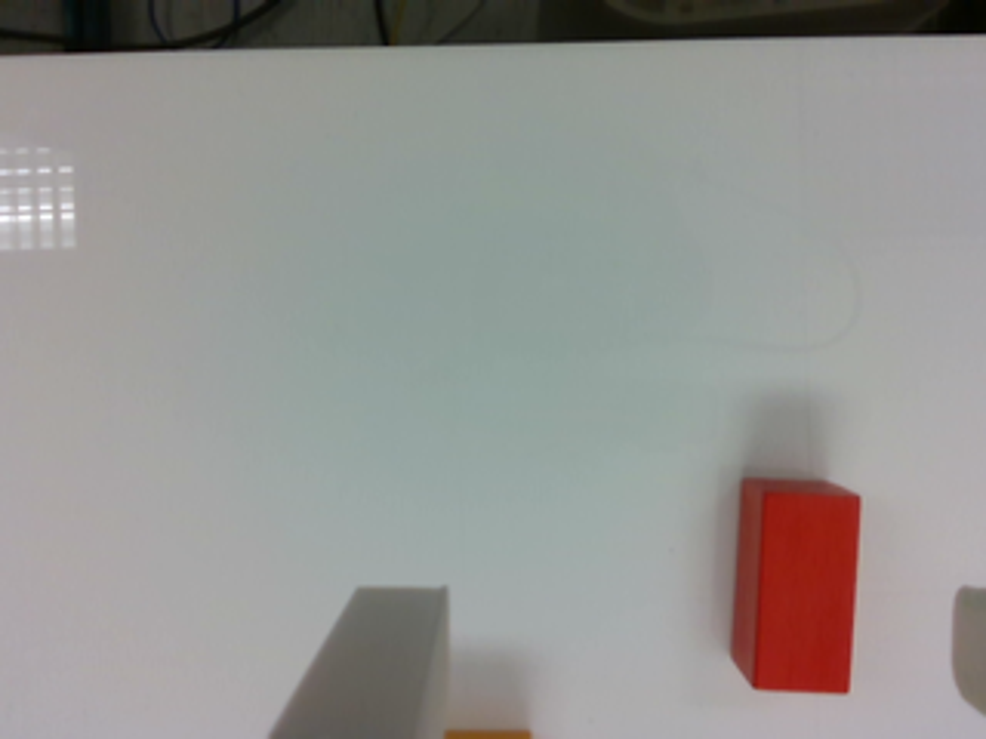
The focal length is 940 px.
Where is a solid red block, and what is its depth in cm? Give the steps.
Position in the image: (799, 524)
Edge pixels: (736, 581), (856, 589)
Size in the image = √((856 − 736)² + (589 − 581)²) = 120 px
True size ≈ 3.5 cm
Distance = focal length × true size / size in the image = 940 × 3.5 / 120 = 27.4 cm
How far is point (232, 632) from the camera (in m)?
0.305
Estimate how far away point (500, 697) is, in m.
0.305
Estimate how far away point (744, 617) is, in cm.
29.2
